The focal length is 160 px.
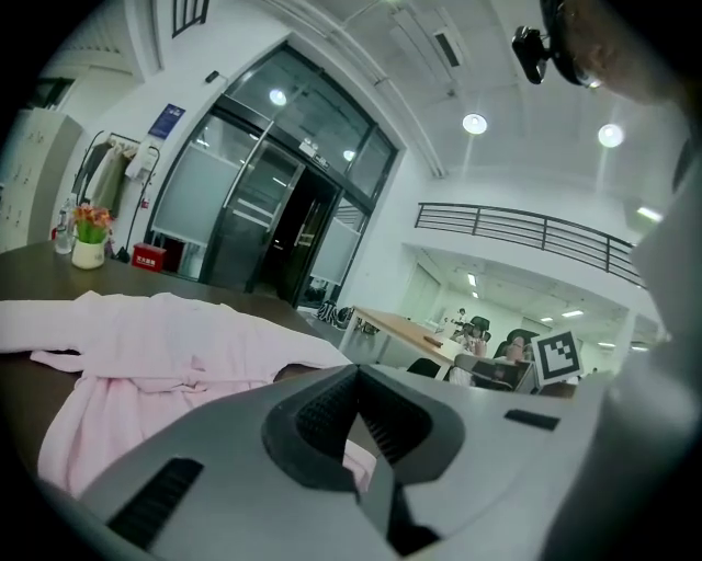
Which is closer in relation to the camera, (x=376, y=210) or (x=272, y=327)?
(x=272, y=327)

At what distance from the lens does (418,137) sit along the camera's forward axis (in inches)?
121.07

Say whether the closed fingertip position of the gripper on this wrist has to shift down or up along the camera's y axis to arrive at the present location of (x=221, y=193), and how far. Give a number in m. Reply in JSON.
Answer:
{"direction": "up", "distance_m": 1.296}

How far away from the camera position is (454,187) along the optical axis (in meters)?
3.683

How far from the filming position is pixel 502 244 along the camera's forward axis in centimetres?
265.9

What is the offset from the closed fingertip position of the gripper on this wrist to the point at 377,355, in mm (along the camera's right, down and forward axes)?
(374, 1119, 2384)

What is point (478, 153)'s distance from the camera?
2936 millimetres

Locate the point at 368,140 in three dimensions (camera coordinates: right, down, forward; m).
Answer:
(0.307, -3.082, 2.952)

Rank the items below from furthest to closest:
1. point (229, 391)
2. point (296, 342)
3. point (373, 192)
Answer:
point (373, 192) → point (296, 342) → point (229, 391)

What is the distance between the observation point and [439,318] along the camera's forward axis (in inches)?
245.54

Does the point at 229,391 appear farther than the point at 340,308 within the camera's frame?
No

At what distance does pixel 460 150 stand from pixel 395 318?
4.642 m

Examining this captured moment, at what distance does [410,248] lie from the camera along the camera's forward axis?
177.81 inches

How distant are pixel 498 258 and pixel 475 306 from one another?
11.990ft

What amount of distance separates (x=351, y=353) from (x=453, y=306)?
547.9cm

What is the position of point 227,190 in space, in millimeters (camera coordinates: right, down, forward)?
(-1775, -1299, 1821)

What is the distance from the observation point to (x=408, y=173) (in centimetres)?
362.7

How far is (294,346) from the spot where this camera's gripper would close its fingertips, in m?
0.411

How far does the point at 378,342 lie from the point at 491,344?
4925 millimetres

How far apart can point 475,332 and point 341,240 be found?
2998mm

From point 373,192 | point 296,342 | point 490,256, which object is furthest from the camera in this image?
point 373,192

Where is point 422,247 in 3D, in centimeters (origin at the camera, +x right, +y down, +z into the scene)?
(170.4, -86.8, 387.8)

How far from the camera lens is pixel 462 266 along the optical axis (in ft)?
14.302

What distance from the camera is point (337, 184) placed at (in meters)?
2.840

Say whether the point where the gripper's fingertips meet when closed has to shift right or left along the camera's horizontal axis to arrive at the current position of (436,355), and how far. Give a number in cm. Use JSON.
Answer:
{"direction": "right", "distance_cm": 56.0}

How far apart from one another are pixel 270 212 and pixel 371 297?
2.825m

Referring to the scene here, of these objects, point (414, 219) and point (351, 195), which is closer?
point (351, 195)
